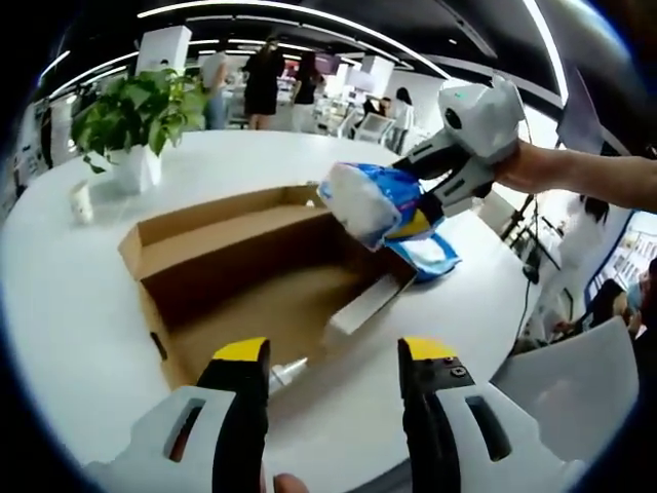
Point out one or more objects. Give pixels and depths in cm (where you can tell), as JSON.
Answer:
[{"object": "small white cup", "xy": [79, 200]}, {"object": "potted plant", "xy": [138, 113]}, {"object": "open brown cardboard shoe box", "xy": [196, 221], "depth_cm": 30.6}, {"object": "round white table", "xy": [61, 288]}, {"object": "soft blue-and-white plastic pack", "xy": [364, 200], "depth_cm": 19.0}]

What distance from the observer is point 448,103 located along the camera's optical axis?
146 millimetres

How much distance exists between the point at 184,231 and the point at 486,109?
421 mm

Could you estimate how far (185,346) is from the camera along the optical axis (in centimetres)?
19.1

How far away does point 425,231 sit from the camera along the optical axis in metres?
0.206

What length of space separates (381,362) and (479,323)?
0.791ft

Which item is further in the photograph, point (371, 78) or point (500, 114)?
point (371, 78)

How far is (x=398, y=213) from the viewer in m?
0.181

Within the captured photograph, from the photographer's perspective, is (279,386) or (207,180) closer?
(279,386)

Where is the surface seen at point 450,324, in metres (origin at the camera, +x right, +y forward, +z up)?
(0.200, 0.326, -0.137)

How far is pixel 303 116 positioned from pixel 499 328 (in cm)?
300.0

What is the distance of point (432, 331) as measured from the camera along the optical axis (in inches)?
12.09

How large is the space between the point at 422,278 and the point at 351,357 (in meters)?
0.195

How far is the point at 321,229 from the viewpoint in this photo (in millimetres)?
322

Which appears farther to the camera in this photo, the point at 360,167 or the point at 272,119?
the point at 272,119

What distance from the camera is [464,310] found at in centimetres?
35.8

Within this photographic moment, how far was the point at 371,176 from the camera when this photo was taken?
192mm

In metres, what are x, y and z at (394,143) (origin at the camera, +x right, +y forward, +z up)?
(1.060, 3.507, 1.839)
